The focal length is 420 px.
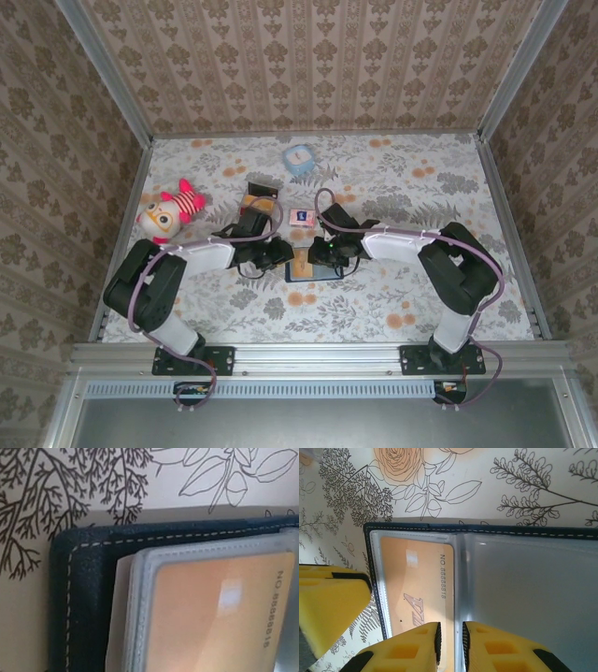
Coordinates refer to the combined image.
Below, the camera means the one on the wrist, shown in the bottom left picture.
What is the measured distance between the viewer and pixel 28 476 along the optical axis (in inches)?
3.20

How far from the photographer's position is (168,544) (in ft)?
0.342

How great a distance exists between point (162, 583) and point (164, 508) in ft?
0.065

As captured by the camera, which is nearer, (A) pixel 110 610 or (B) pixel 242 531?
(A) pixel 110 610

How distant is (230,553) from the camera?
0.362ft

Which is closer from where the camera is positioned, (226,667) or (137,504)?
(137,504)

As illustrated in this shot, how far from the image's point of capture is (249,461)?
121 mm

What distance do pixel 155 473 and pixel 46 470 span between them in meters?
0.028

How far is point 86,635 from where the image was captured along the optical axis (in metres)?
0.096

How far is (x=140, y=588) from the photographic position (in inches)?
3.76

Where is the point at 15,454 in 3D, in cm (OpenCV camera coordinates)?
(-2.5, -2.0, 7.9)

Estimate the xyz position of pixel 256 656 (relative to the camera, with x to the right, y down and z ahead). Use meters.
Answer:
(0.032, 0.029, 0.129)

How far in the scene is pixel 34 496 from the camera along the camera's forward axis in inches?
3.27

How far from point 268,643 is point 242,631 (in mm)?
15

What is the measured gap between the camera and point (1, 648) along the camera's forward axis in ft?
0.286
